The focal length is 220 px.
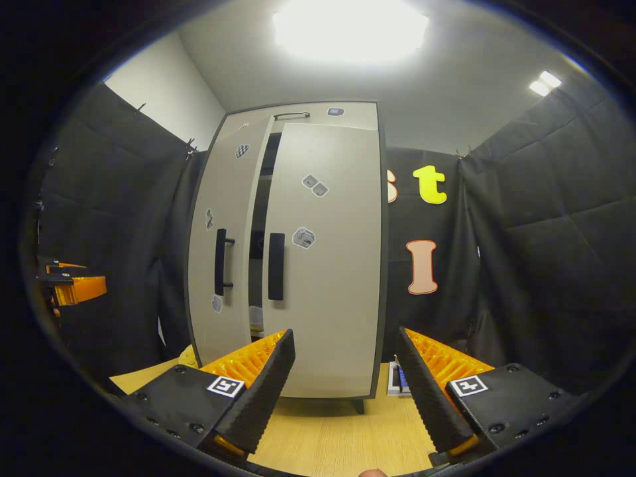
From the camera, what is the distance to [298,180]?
45.1cm

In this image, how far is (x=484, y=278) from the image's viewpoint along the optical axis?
810 millimetres

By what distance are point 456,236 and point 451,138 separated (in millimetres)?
811

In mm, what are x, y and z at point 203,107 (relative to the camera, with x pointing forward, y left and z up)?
(1405, 1147, 1392)

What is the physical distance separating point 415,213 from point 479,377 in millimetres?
1104

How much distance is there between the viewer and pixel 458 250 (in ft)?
3.129

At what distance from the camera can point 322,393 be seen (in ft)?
1.205

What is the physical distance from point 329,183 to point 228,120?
47.7 centimetres

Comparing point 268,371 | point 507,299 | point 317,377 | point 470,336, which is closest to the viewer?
point 268,371

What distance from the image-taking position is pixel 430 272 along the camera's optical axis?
956 mm

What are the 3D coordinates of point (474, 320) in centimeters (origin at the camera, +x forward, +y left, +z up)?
(82.3, -83.0, -50.8)

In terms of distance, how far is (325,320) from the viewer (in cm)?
39.4

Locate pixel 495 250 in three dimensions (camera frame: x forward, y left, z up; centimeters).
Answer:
(74.3, -84.4, -5.9)

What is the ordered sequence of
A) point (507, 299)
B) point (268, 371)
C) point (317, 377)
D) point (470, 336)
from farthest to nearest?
point (470, 336)
point (507, 299)
point (317, 377)
point (268, 371)

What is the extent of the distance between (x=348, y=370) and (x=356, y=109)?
0.790m

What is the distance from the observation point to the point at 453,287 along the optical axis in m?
0.916

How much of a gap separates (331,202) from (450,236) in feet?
2.875

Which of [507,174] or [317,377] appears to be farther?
[507,174]

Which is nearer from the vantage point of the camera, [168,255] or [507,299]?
[507,299]

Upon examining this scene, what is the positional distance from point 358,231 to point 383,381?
2.445ft

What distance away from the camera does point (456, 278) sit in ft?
3.032

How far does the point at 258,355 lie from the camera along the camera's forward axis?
0.352 feet

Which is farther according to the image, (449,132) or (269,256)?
(449,132)
